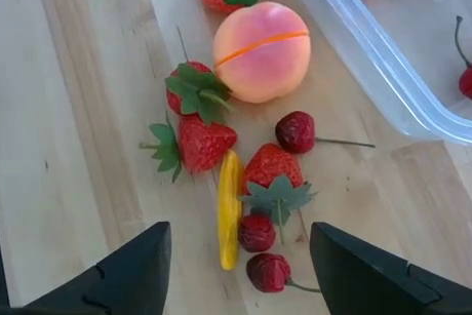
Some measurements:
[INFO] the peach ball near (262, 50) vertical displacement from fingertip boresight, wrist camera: Up 5.7 centimeters.
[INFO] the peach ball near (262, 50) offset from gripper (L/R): Right 1.1 centimeters.
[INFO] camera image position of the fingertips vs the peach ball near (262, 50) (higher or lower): Lower.
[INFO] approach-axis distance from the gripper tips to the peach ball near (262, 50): 8.0 centimeters.
